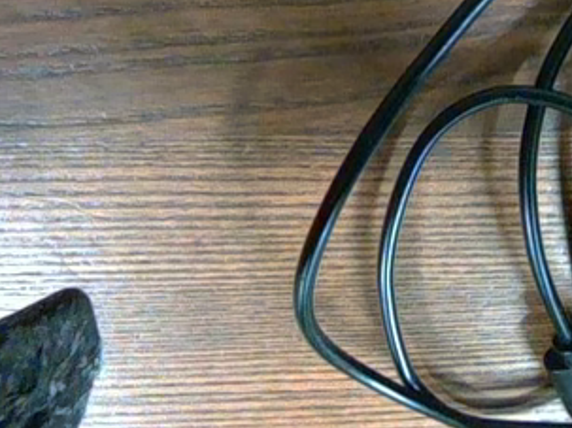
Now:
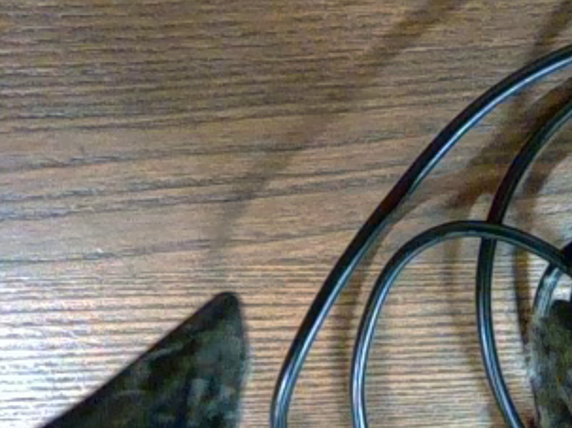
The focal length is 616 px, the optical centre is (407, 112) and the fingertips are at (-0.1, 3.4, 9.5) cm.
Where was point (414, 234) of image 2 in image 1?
[449, 103]
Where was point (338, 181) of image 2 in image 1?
[367, 42]
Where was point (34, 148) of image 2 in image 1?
out of view
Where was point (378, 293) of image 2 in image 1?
[409, 169]
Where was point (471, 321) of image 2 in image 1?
[510, 202]
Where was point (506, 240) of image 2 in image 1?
[557, 108]
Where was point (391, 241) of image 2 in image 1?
[424, 111]
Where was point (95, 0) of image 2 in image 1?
out of view
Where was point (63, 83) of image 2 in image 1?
out of view
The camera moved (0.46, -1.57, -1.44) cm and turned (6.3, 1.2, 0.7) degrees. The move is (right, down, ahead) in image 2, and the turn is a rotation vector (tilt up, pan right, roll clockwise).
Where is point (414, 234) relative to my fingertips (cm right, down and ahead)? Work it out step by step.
Same point in image 1: (449, 103)
Lens distortion: small
Without the rotation = (449, 103) rotated by (-6.3, -1.2, -0.7) degrees = (437, 170)
Shift in y = 170 − 234 = -64 px
Pixels from centre = 170 − 112 = 58 px
Depth = (focal length × move down − pixels from centre × move ahead) ÷ shift = (616 × (-1.57) − 58 × (-1.44)) ÷ (-64) = (-967.12 − (-83.52)) ÷ (-64) = -883.6 ÷ (-64) = 13.8 cm
Right of the camera = (x − centre x) × depth ÷ focal length = (414 − 407) × 13.8 ÷ 616 = 0.2 cm
Down from the camera = (y − centre y) × depth ÷ focal length = (234 − 112) × 13.8 ÷ 616 = 2.7 cm
From the fingertips = (right, down, depth) − fingertips = (0.2, 2.7, 13.8) − (-0.1, 3.4, 9.5) = (0.3, -0.7, 4.3) cm
Between the fingers? no
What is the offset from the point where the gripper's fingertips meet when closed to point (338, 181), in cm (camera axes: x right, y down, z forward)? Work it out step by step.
Same point in image 1: (367, 42)
Lens distortion: small
Without the rotation = (367, 42) rotated by (-6.3, -1.2, -0.7) degrees = (354, 111)
Shift in y = 111 − 181 = -70 px
Pixels from centre = 111 − 112 = -1 px
Depth = (focal length × move down − pixels from centre × move ahead) ÷ shift = (616 × (-1.57) − (-1) × (-1.44)) ÷ (-70) = (-967.12 − 1.44) ÷ (-70) = -968.56 ÷ (-70) = 13.8 cm
Right of the camera = (x − centre x) × depth ÷ focal length = (338 − 407) × 13.8 ÷ 616 = -1.5 cm
Down from the camera = (y − centre y) × depth ÷ focal length = (181 − 112) × 13.8 ÷ 616 = 1.5 cm
From the fingertips = (right, down, depth) − fingertips = (-1.5, 1.5, 13.8) − (-0.1, 3.4, 9.5) = (-1.4, -1.9, 4.3) cm
Between the fingers? no
